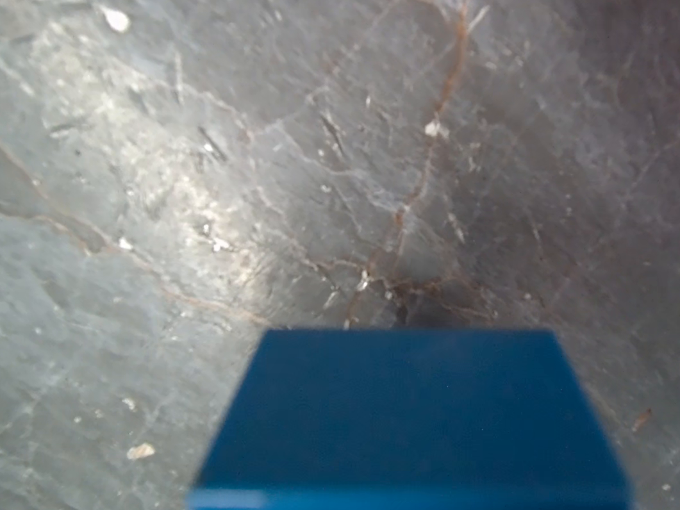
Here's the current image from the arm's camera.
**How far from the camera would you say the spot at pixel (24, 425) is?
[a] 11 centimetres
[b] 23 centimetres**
a

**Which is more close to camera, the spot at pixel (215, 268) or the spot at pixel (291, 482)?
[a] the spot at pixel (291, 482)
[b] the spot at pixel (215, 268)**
a

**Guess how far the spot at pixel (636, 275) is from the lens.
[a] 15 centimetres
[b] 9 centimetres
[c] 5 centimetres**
b

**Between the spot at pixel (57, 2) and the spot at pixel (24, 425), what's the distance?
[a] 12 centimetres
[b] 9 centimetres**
b

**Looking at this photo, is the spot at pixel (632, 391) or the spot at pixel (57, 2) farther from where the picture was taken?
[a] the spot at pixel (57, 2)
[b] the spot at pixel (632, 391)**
b

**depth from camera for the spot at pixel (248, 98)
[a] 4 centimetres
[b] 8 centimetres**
b

